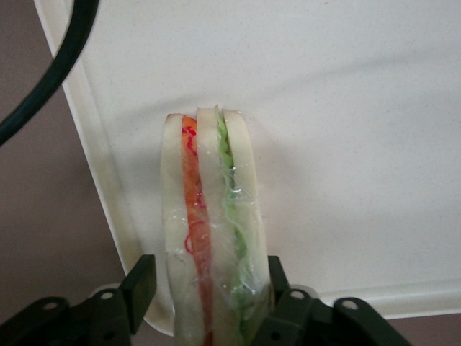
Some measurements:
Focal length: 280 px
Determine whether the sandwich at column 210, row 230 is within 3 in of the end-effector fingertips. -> yes
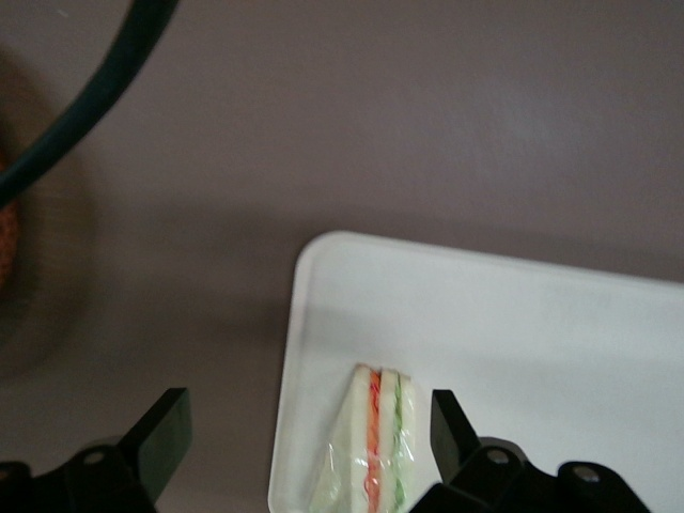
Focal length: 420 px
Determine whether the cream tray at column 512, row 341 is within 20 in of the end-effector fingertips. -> yes
